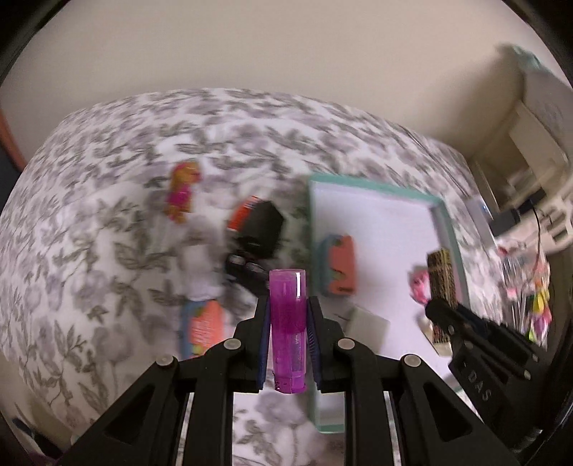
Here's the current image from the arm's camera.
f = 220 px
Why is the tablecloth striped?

The tablecloth isn't striped; it has a floral pattern.

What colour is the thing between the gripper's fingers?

Bright magenta pink

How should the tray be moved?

Keep it level and lift it from both sides so nothing inside slides out.

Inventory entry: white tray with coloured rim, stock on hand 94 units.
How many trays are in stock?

The inventory lists 94 units in stock.

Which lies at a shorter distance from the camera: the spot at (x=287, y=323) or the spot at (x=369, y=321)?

The spot at (x=287, y=323).

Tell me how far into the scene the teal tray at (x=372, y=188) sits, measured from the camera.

28.6 cm.

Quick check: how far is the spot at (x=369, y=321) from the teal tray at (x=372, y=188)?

18.3 cm.

